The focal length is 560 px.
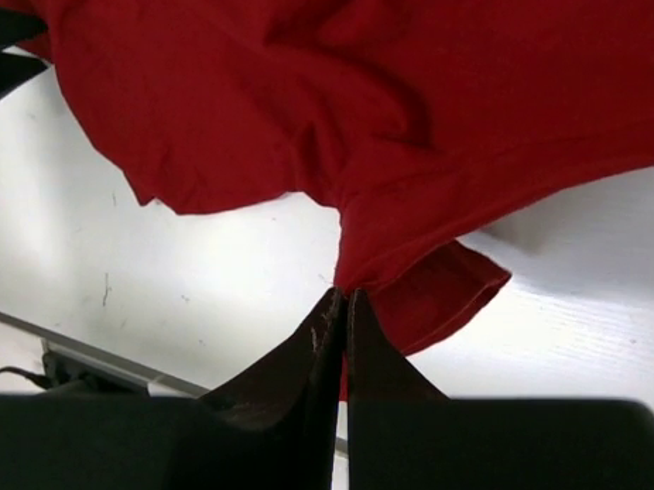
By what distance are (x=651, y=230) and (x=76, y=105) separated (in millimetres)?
447

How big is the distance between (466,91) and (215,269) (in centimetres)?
26.5

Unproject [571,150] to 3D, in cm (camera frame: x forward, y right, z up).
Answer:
(25.7, 11.8, 4.6)

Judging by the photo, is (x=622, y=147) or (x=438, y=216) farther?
(x=438, y=216)

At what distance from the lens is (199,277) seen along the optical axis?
0.482 meters

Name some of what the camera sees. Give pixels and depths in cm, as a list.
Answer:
- dark red t-shirt (372,50): 31.5 cm

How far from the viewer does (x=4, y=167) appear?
25.58 inches

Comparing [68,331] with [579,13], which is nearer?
[579,13]

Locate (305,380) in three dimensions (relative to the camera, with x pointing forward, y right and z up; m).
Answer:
(0.087, -0.003, -0.021)

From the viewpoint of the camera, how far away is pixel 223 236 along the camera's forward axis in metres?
0.452

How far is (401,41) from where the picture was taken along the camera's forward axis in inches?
12.05

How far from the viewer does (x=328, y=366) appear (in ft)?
0.323

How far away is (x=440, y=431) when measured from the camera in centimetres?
3.3

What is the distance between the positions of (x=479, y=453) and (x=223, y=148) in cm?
38.6

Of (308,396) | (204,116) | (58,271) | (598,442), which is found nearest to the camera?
(598,442)

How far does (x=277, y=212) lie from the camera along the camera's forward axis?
41.1 centimetres

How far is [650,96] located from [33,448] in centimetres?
27.3

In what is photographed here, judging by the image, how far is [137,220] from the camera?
1.703 ft
